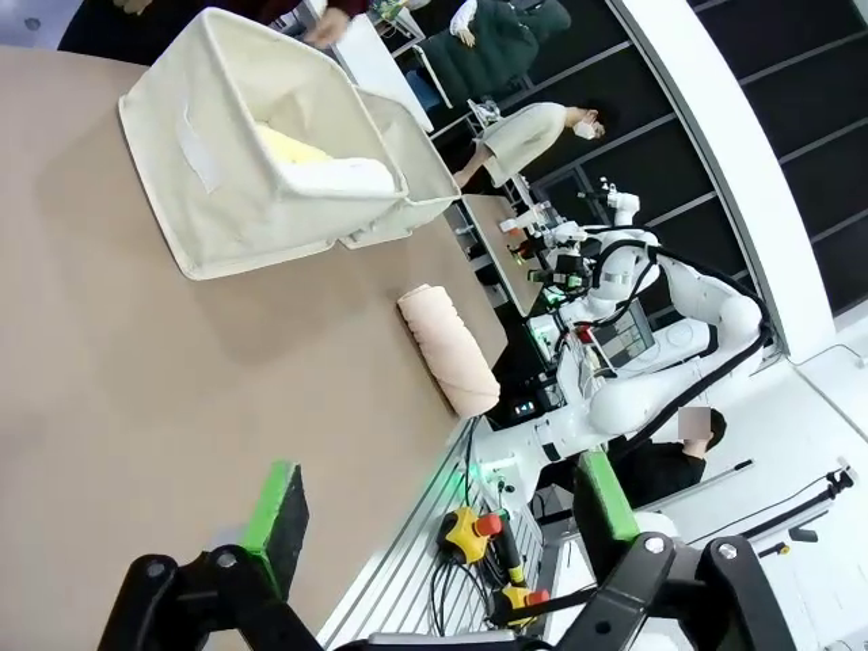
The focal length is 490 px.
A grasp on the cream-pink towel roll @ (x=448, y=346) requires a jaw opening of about 8cm.
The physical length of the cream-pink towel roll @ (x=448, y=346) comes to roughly 21cm.
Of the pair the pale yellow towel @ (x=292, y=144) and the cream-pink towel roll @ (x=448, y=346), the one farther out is the cream-pink towel roll.
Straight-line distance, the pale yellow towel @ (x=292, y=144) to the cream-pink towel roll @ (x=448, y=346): 36cm.
